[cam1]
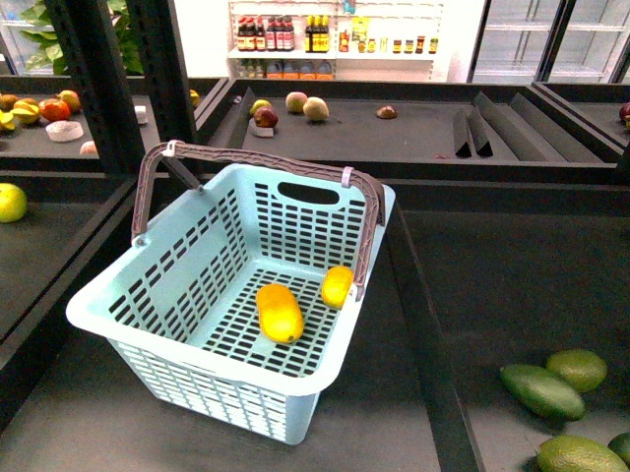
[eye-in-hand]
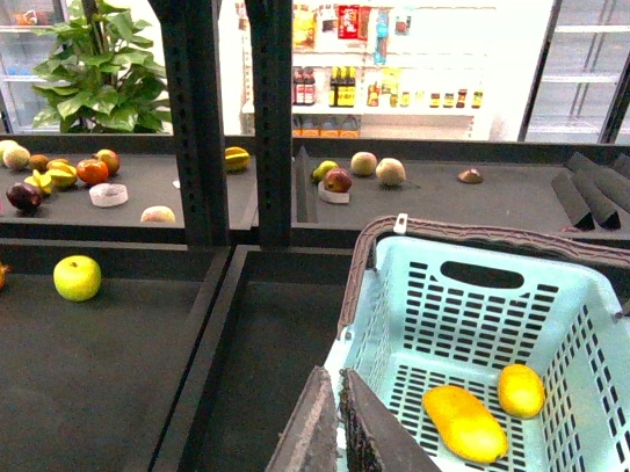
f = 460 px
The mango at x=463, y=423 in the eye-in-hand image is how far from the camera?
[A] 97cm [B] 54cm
B
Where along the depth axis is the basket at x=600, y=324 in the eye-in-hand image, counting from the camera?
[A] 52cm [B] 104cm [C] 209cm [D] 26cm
A
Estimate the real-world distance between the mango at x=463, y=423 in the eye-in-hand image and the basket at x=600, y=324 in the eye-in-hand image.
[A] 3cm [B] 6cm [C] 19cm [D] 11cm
C
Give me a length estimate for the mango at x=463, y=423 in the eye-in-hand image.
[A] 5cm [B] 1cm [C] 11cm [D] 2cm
C
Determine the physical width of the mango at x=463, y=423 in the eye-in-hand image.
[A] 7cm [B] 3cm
A
